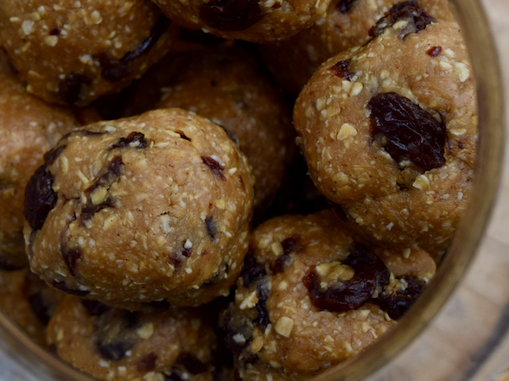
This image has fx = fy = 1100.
Operator: Estimate how far from the lens the spot at (377, 82) is. (in mm) Number only.
Robot: 179
Operator: Depth reading at the spot at (425, 184)? (in mm) Number only.
Robot: 177
Operator: How far apart are the raisin @ (241, 3) and the oat and raisin ball @ (396, 130) in real space, point to point? (in mm) Number only.
Robot: 33
Operator: The oat and raisin ball @ (396, 130) is how far from the camera? (in mm) Number only.
Robot: 179
Operator: Does the raisin @ (241, 3) lie beyond 300 mm of the camera? (yes/no)
Robot: no
